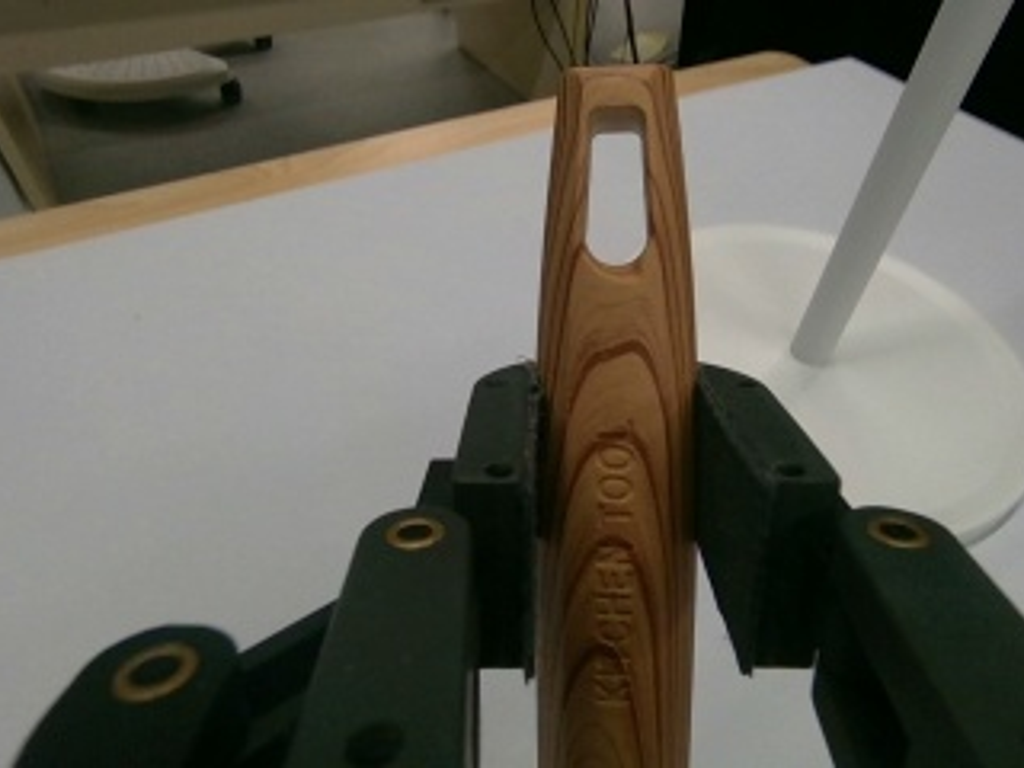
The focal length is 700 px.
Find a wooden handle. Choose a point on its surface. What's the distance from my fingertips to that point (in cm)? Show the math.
Where the fingertips would meet: at (600, 430), depth ≈ 11.4 cm
Wooden handle: at (616, 420), depth ≈ 9.4 cm
Forward = object depth - fingertip depth = 9.4 - 11.4 = -2.0 cm
Right of the fingertips ≈ 0.1 cm
Down from the fingertips ≈ -0.3 cm
Total distance = √(forward² + right² + down²) = √((-2.0)² + 0.1² + (-0.3)²) = 2.0 cm
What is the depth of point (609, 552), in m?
0.09
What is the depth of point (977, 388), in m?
0.33
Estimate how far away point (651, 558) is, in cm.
9.3
